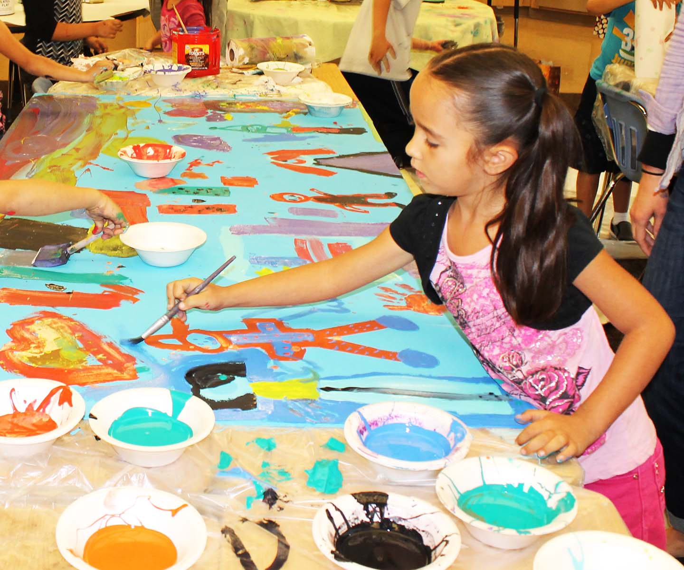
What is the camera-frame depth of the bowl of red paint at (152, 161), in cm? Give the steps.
Edge pixels: (118, 154), (186, 154)
Physical size parallel to the image plane ~ 19.2 cm
Apparent size = 186 - 118 = 68 px
Focal length ~ 750 px
Distance from the camera = focal length * physical size / apparent size = 750 * 19.2 / 68 = 211.8 cm
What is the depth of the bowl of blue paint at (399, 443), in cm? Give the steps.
Edge pixels: (345, 440), (471, 440)
Physical size parallel to the image plane ~ 18.1 cm
Apparent size = 471 - 345 = 126 px
Distance from the camera = focal length * physical size / apparent size = 750 * 18.1 / 126 = 107.7 cm
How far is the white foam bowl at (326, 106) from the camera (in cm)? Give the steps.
Edge pixels: (300, 101), (353, 101)
Physical size parallel to the image plane ~ 19.2 cm
Apparent size = 353 - 300 = 53 px
Distance from the camera = focal length * physical size / apparent size = 750 * 19.2 / 53 = 271.7 cm
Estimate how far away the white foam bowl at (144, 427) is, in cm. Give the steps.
Edge pixels: (88, 422), (215, 422)
Physical size parallel to the image plane ~ 17.4 cm
Apparent size = 215 - 88 = 127 px
Distance from the camera = focal length * physical size / apparent size = 750 * 17.4 / 127 = 102.8 cm
